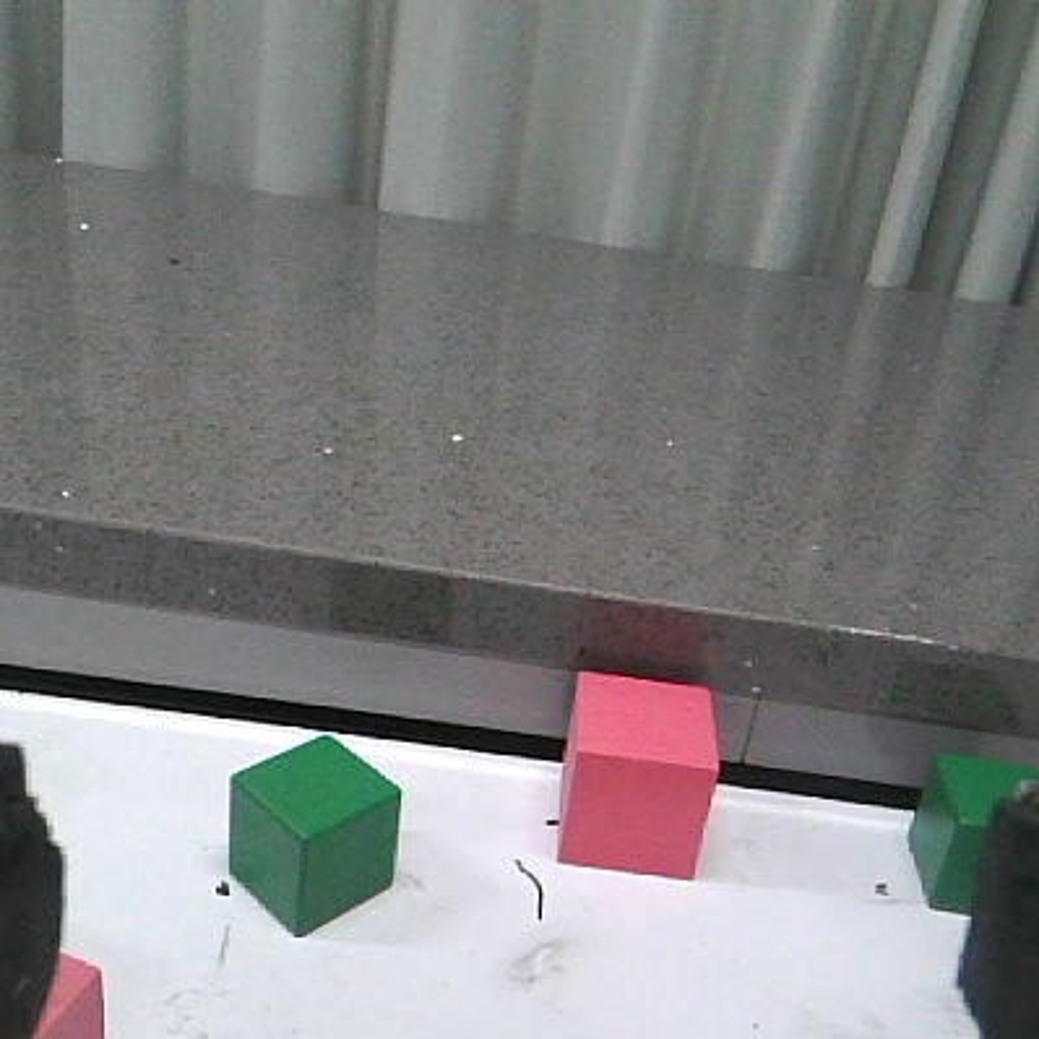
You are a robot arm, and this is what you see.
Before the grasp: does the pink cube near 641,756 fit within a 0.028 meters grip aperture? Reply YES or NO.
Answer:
NO
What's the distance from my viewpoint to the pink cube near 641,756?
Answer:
20.4 inches
